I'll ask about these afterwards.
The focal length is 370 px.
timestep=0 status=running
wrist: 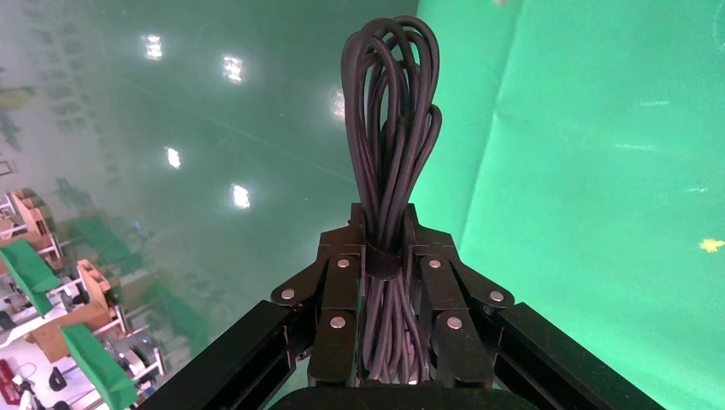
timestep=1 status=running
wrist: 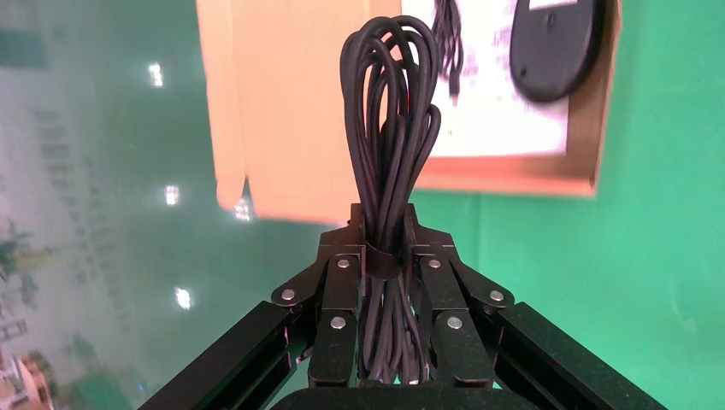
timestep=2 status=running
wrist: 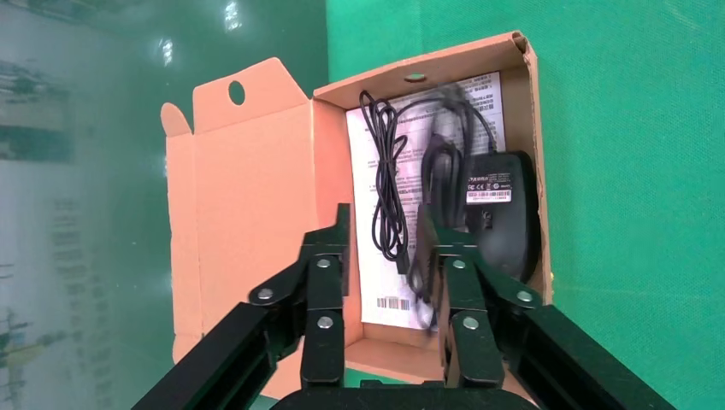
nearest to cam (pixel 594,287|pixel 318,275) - pixel 318,275
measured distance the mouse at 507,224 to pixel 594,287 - 7.3 cm
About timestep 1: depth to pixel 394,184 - 14.6 cm
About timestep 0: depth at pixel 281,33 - 52.7 cm
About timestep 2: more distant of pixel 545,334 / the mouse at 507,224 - the mouse at 507,224
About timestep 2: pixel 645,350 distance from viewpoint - 23.0 cm
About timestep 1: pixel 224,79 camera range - 42.5 cm
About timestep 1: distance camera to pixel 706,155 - 24.9 cm
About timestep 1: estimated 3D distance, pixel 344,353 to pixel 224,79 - 41.5 cm
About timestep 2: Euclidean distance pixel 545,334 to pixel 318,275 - 6.5 cm
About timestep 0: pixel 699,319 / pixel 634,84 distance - 24.5 cm
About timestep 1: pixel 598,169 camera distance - 28.2 cm
